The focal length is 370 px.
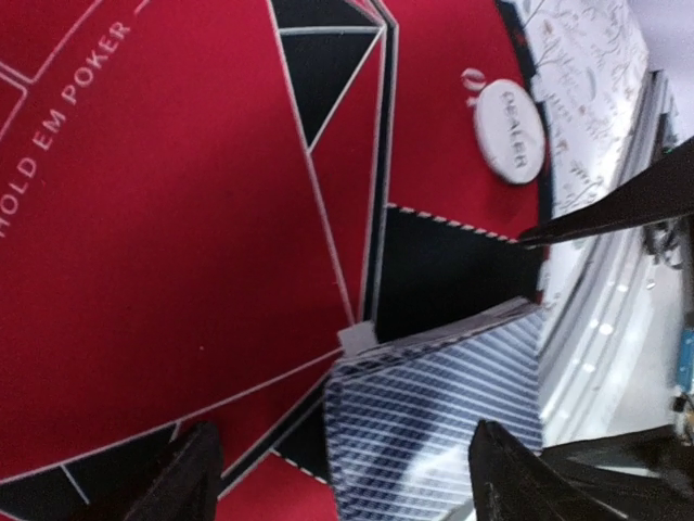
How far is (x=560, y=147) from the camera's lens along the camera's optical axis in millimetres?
176

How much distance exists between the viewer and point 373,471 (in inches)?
3.67

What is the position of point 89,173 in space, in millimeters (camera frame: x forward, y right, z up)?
(77, -64, 21)

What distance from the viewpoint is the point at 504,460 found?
0.232ft

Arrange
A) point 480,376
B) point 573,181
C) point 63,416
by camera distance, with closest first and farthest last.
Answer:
point 63,416
point 480,376
point 573,181

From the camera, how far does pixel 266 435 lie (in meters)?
0.102

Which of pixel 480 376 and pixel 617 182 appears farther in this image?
pixel 617 182

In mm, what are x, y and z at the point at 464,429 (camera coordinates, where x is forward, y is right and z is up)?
(105, 38, -55)

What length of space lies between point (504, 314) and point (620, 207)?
5.5 centimetres

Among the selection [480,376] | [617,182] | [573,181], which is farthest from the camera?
[617,182]

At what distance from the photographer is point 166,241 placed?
8.8cm

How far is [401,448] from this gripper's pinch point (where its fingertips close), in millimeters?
17

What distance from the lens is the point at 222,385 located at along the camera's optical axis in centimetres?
9.6

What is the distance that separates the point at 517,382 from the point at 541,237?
0.173 feet

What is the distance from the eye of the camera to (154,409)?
87mm

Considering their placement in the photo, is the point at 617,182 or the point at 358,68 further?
the point at 617,182

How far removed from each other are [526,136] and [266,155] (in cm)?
12.0

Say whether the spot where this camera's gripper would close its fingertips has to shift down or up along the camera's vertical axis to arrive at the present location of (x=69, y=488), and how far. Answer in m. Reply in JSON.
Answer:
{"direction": "down", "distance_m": 0.017}

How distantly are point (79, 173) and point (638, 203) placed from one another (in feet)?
0.520

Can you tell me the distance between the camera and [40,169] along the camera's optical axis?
70mm

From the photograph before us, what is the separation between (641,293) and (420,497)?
293 millimetres

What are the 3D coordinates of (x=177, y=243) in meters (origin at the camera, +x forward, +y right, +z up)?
(0.089, -0.043, 0.003)

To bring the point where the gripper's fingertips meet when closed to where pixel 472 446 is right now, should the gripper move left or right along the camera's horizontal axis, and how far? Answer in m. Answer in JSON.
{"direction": "right", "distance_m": 0.037}

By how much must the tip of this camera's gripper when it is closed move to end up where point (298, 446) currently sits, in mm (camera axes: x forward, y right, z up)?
(14, -15, -9)

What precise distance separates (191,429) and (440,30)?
165mm

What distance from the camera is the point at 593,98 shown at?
0.664 feet
